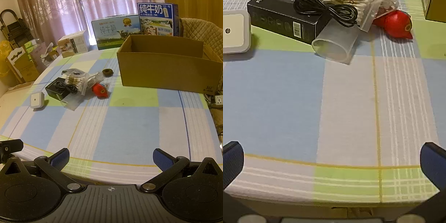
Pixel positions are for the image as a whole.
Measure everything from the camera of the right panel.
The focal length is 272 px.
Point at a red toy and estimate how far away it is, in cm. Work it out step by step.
Location: (396, 24)
Edges: (393, 9), (393, 38)
Apparent size = 38 - 9 = 29 px
Physical size ≈ 4.5 cm
Distance = focal length * physical size / apparent size = 272 * 4.5 / 29 = 42.2 cm
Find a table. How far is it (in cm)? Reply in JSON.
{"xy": [304, 102], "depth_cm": 34.3}
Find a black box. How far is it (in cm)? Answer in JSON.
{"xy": [287, 13], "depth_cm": 39.3}
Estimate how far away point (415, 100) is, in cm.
35.0
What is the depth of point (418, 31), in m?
0.445
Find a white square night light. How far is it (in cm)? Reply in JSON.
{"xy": [229, 33], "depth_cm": 37.1}
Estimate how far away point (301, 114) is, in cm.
33.2
